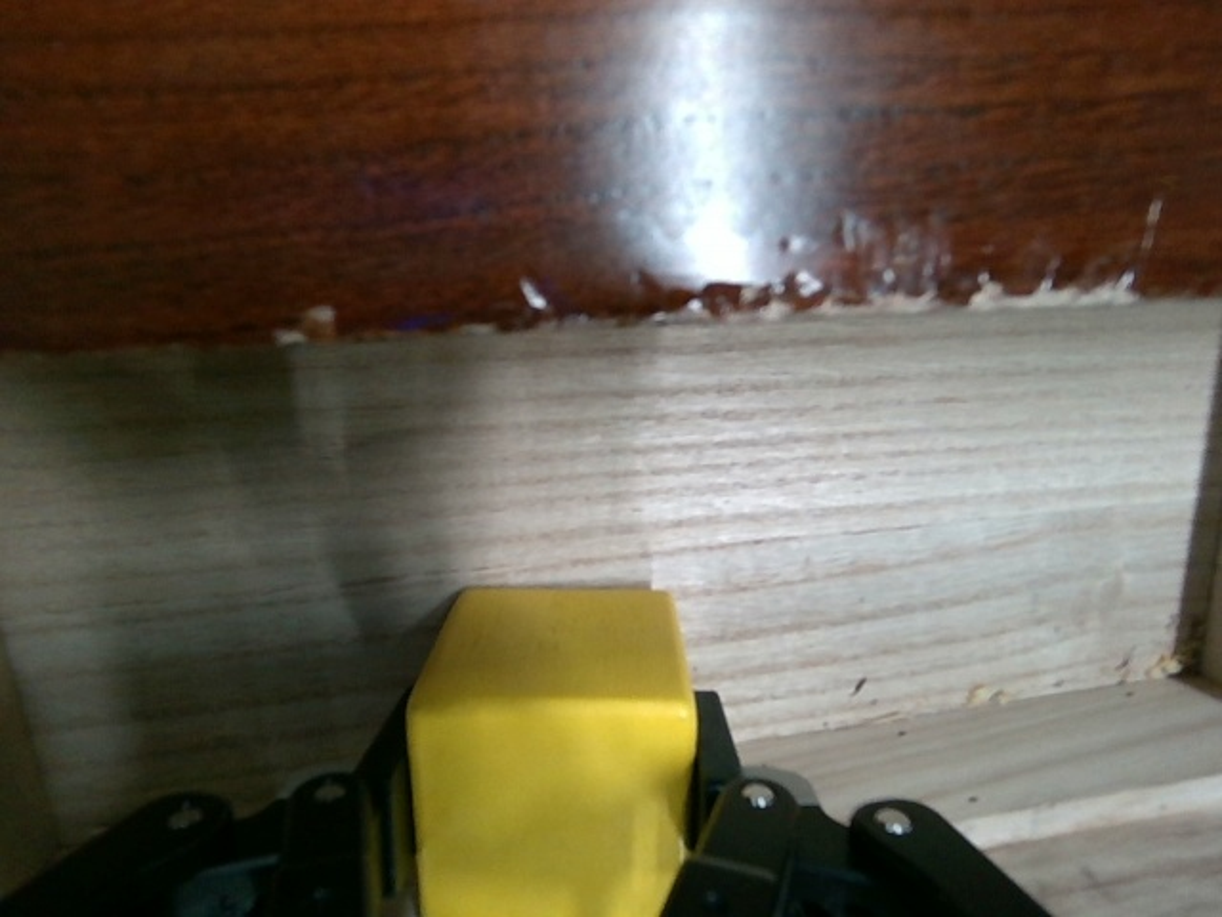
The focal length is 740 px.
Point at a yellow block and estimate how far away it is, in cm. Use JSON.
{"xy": [554, 707], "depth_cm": 12.8}
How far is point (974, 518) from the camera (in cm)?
18.8
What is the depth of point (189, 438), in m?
0.15
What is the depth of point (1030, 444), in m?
0.19
